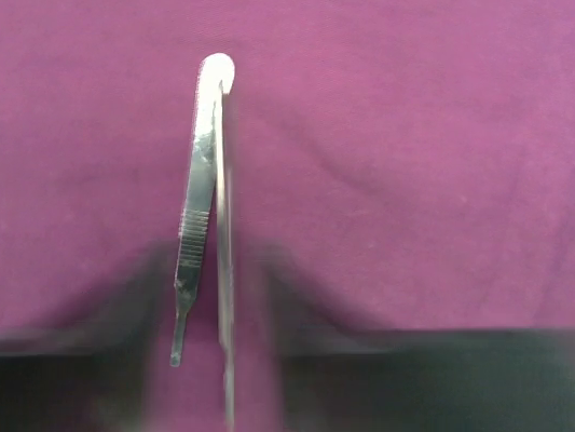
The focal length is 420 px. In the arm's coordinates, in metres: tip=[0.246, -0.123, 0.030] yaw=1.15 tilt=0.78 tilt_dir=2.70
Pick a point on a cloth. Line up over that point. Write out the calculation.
Cloth: pixel (398, 45)
Spot straight below the gripper: (214, 236)
Offset right in the image ≈ 0.071 m
Offset up in the image ≈ 0.073 m
Image right, in the arm's axes = (cos(yaw), sin(yaw)) = (cos(1.15), sin(1.15)) = (0.408, 0.913)
Image up, in the arm's axes = (-sin(yaw), cos(yaw)) = (-0.913, 0.408)
Move = offset right × image right + offset up × image up = 0.071 × (0.408, 0.913) + 0.073 × (-0.913, 0.408) = (-0.038, 0.095) m
Goal = tip + move = (0.246, -0.123) + (-0.038, 0.095) = (0.208, -0.028) m
Distance to move = √((-0.038)² + 0.095²) = 0.102 m
Lined up already (within 0.02 m)? 0.102 ≥ 0.02, so no
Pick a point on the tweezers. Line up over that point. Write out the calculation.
Tweezers: pixel (211, 164)
Spot straight below the gripper: (214, 236)
Offset right in the image ≈ -0.001 m
Offset up in the image ≈ 0.028 m
Image right, in the arm's axes = (cos(yaw), sin(yaw)) = (cos(1.15), sin(1.15)) = (0.408, 0.913)
Image up, in the arm's axes = (-sin(yaw), cos(yaw)) = (-0.913, 0.408)
Move = offset right × image right + offset up × image up = -0.001 × (0.408, 0.913) + 0.028 × (-0.913, 0.408) = (-0.026, 0.011) m
Goal = tip + move = (0.246, -0.123) + (-0.026, 0.011) = (0.220, -0.112) m
Distance to move = √((-0.026)² + 0.011²) = 0.028 m
Lined up already (within 0.02 m)? 0.028 ≥ 0.02, so no
